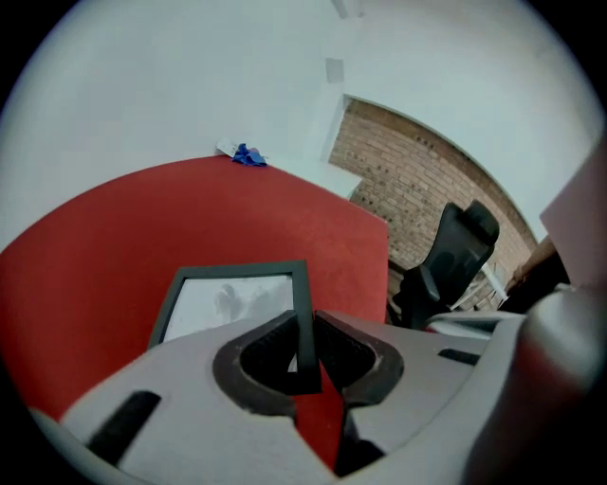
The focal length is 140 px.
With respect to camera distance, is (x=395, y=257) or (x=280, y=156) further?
(x=395, y=257)

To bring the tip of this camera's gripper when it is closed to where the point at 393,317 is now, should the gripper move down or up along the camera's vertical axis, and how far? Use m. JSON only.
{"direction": "down", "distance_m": 0.494}

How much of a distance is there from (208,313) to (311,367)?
0.104 m

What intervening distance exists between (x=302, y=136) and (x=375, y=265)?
3.966 ft

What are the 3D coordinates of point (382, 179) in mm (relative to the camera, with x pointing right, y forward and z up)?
(797, 1275, 633)

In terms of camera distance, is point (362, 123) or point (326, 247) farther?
point (362, 123)

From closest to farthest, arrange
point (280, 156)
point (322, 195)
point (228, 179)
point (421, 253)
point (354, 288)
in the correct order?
point (354, 288) < point (228, 179) < point (322, 195) < point (280, 156) < point (421, 253)

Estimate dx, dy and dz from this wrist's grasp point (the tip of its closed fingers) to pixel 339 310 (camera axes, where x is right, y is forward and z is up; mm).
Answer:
(41, 76, -42)

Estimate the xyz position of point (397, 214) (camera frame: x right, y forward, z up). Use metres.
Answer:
(1.002, 1.354, 0.293)

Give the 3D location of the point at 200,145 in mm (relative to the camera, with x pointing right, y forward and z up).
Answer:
(-441, 466, 415)

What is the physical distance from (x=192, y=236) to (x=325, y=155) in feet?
4.876

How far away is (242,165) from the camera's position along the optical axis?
0.531 m

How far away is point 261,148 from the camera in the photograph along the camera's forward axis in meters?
0.775

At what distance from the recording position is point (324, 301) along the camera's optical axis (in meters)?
0.190

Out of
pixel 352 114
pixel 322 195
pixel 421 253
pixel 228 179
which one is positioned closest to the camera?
pixel 228 179

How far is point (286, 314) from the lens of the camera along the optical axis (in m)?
0.102

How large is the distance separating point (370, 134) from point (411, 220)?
38.03 inches

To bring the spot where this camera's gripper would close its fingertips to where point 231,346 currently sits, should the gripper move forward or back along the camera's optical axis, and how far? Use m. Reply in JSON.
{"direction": "back", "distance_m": 0.053}

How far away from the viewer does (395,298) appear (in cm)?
72.7

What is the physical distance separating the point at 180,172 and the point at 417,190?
1.749 m

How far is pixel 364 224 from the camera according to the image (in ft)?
1.407

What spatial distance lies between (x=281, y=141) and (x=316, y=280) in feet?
3.393

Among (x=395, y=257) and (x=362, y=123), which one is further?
(x=395, y=257)

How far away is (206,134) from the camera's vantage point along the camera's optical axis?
0.456 meters

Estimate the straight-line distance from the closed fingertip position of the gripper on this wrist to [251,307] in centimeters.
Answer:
5.5

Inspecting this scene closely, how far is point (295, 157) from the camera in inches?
38.52

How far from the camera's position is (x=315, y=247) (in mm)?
271
